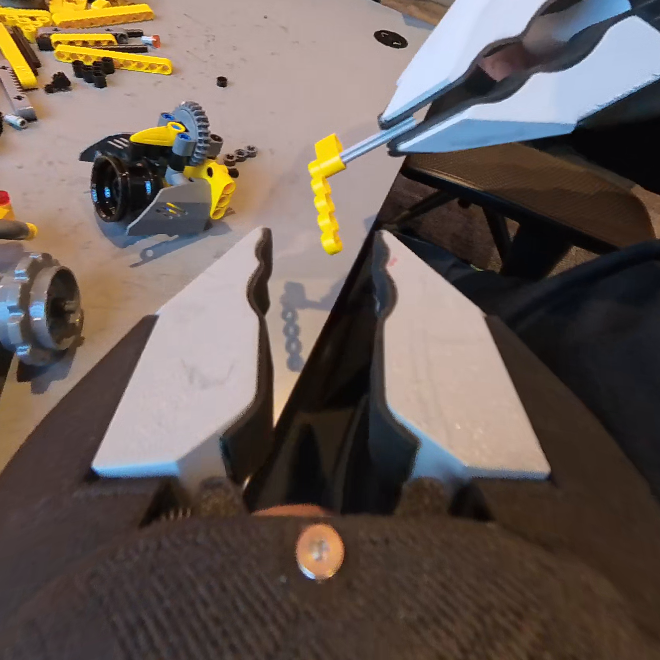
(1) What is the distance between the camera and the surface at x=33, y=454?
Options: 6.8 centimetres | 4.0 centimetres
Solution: 6.8 centimetres
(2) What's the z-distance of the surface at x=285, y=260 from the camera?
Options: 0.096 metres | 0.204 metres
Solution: 0.204 metres
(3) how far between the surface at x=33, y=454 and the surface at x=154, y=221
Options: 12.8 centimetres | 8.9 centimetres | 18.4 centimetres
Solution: 12.8 centimetres
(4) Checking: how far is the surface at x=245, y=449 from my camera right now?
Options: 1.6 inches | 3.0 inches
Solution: 3.0 inches
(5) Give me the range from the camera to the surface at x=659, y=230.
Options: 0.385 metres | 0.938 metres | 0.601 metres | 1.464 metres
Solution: 1.464 metres
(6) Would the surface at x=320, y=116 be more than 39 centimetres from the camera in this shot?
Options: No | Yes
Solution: No
